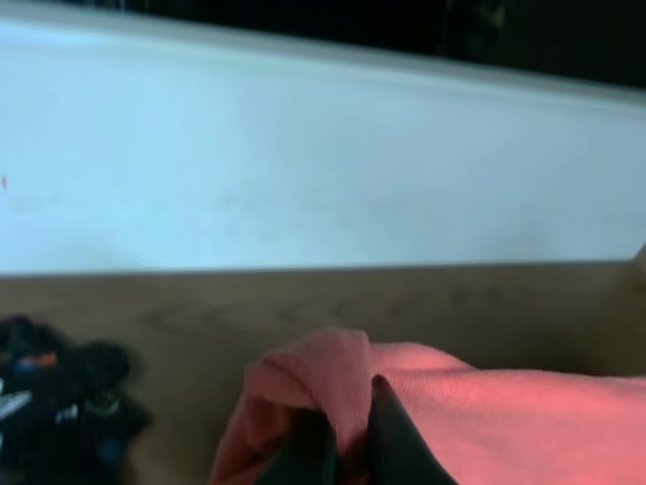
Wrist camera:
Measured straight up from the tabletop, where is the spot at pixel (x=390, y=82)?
About 356 millimetres
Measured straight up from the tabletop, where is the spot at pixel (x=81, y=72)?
About 322 millimetres
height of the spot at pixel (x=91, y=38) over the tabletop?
About 362 millimetres
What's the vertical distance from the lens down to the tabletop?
About 564 millimetres
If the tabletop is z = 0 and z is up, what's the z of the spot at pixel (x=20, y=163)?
About 196 millimetres
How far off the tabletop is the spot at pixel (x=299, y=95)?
About 322 millimetres
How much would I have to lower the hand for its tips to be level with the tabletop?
About 478 millimetres
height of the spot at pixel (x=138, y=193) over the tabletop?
About 155 millimetres
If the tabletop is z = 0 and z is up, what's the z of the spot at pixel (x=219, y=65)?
About 349 millimetres
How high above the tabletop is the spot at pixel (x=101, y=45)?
About 356 millimetres
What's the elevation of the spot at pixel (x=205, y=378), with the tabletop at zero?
About 0 millimetres
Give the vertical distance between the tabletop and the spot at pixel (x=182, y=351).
About 0 millimetres
